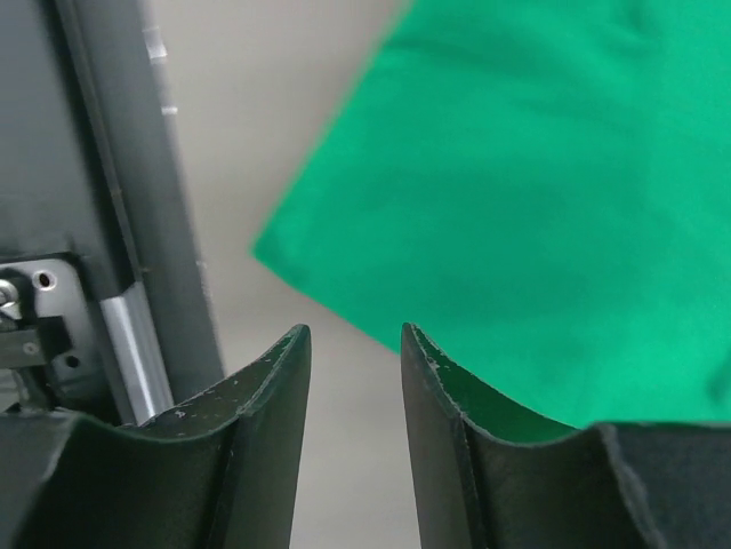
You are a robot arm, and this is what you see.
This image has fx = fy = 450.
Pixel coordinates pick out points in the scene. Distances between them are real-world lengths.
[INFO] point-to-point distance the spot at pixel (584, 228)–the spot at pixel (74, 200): 8.7 inches
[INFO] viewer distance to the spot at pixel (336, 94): 7.1 inches
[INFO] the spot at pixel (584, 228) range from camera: 7.6 inches
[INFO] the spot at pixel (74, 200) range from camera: 7.5 inches
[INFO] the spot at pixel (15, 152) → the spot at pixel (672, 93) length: 10.6 inches
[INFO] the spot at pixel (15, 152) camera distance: 7.2 inches
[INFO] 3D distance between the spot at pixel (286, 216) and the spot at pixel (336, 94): 2.1 inches
